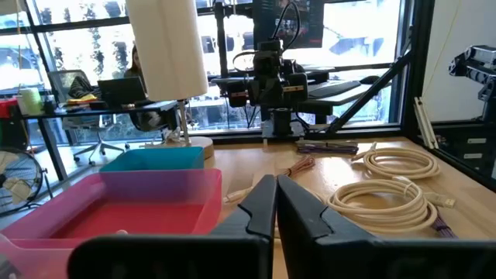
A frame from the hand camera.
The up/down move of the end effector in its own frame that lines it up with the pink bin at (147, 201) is 0.22 meters down.
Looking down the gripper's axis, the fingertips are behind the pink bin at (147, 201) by 0.32 meters.
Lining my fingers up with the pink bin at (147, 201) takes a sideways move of 0.21 meters to the left.
